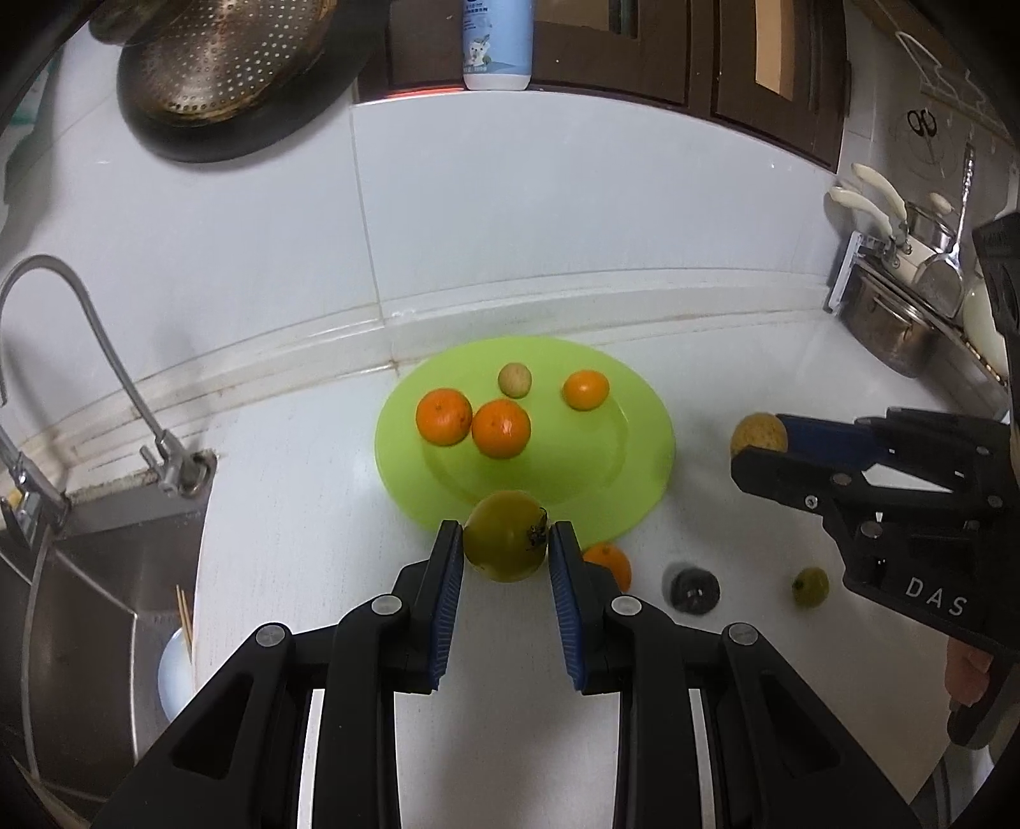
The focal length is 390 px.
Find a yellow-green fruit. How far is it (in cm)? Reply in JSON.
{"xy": [503, 543], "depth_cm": 10.8}
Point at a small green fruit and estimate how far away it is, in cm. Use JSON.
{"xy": [809, 586], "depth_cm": 17.3}
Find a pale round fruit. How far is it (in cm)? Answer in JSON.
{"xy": [513, 378], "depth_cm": 30.4}
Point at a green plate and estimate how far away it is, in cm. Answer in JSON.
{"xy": [632, 484], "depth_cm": 24.3}
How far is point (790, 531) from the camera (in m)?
0.224
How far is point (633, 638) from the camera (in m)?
0.064
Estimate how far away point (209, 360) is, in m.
0.297
